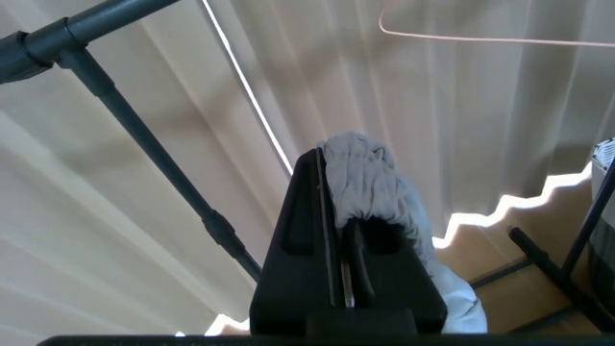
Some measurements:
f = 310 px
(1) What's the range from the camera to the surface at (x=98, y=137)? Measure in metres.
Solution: 0.635
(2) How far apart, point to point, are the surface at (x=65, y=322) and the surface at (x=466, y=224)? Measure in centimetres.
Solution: 145.1
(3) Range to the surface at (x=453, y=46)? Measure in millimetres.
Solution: 690
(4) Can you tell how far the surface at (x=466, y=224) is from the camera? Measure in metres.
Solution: 1.199
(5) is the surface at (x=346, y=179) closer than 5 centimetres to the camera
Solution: no
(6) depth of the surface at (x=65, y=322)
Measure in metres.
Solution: 1.014
